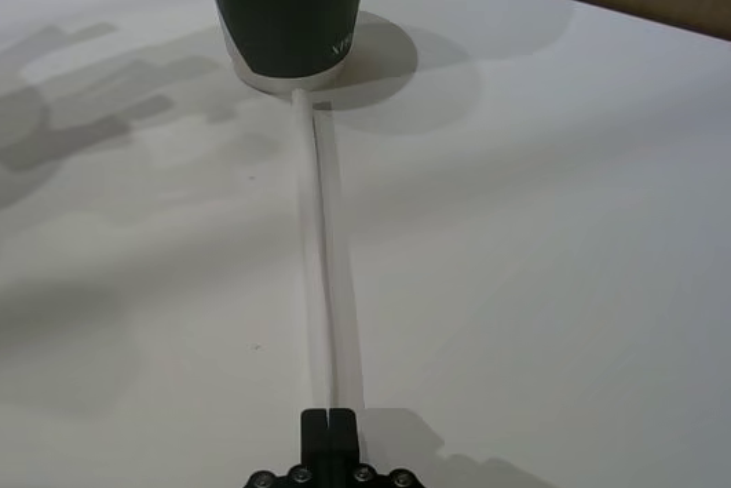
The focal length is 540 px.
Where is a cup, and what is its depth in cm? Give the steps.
Position in the image: (288, 24)
Opposite edges: (223, 31), (354, 31)
Span in pixels = 354 - 223 = 131 px
Actual span ≈ 6.3 cm
Distance = focal length × actual span / span in pixels = 540 × 6.3 / 131 = 26.0 cm
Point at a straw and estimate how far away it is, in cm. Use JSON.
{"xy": [314, 257], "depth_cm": 22.1}
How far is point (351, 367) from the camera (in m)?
0.20
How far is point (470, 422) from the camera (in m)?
0.18
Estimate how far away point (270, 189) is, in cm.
24.3
